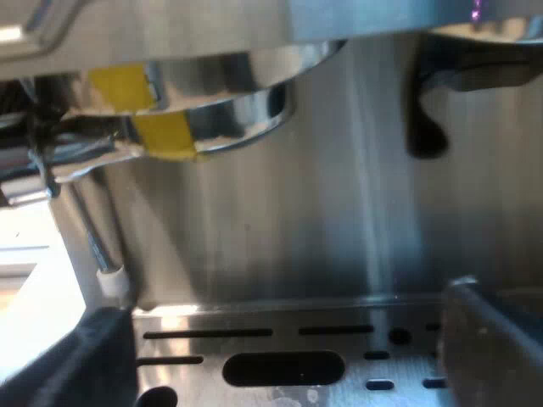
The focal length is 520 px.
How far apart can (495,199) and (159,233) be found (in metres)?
0.156

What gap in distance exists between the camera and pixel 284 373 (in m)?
0.240

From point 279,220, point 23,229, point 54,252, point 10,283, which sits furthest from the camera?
point 23,229

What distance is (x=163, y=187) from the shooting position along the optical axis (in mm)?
237

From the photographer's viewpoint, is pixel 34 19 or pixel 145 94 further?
pixel 145 94

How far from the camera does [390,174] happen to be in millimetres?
229

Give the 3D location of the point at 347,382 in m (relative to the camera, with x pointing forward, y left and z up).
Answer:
(0.230, -0.030, -0.075)

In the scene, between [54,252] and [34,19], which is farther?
[54,252]

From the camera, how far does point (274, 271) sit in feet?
0.858

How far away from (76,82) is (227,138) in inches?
1.58

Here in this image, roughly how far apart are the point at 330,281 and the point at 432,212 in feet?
0.203

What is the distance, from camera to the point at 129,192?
0.240 metres

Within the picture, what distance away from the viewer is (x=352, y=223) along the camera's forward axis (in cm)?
24.3

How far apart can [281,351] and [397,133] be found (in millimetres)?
115

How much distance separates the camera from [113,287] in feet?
0.856

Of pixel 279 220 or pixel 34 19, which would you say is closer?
pixel 34 19

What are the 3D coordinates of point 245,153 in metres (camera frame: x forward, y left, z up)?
(0.225, 0.015, 0.026)

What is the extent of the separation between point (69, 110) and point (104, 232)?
136 mm

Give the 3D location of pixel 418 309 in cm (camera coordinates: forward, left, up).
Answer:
(25.8, -6.9, -4.8)

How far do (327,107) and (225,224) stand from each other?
0.075 meters

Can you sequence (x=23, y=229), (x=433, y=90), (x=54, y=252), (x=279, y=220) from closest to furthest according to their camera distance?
1. (x=433, y=90)
2. (x=279, y=220)
3. (x=54, y=252)
4. (x=23, y=229)

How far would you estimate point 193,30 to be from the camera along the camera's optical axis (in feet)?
0.277

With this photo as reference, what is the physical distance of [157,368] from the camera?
25.0 centimetres
